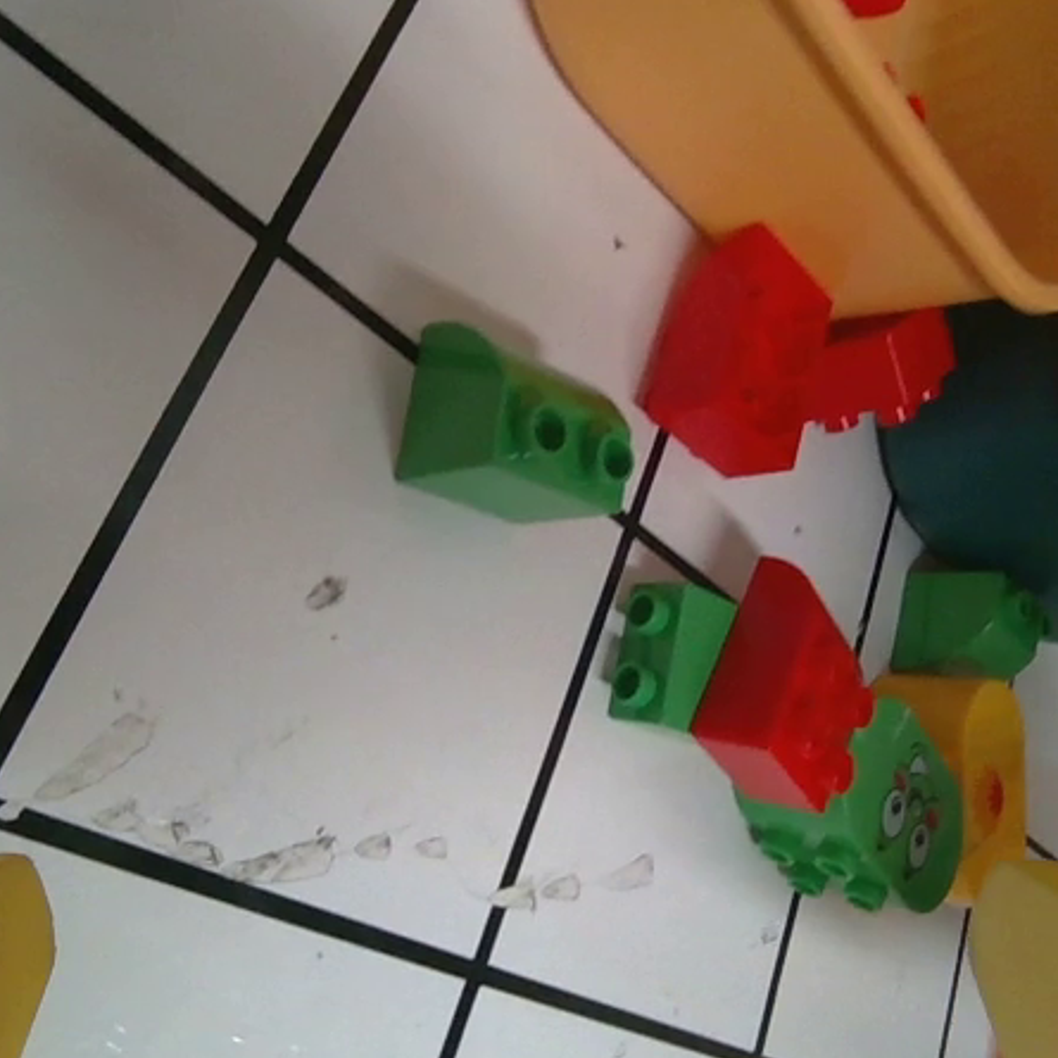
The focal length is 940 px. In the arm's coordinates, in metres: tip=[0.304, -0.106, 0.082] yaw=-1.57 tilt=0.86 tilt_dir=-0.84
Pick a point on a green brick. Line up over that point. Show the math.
Green brick: pixel (514, 429)
Spot straight below the gripper: (205, 800)
Error right in the image ≈ 0.038 m
Error up in the image ≈ 0.060 m
Image right, in the arm's axes = (cos(yaw), sin(yaw)) = (cos(-1.57), sin(-1.57)) = (0.001, -1.000)
Image up, in the arm's axes = (-sin(yaw), cos(yaw)) = (1.000, 0.001)
Move = error right · image right + error up · image up = 0.038 · (0.001, -1.000) + 0.060 · (1.000, 0.001) = (0.060, -0.038) m
Target = tip + move = (0.304, -0.106) + (0.060, -0.038) = (0.364, -0.144) m
Distance to move = √(0.060² + (-0.038)²) = 0.071 m
Lined up to begin with (within 0.02 m)? 0.071 ≥ 0.02, so no
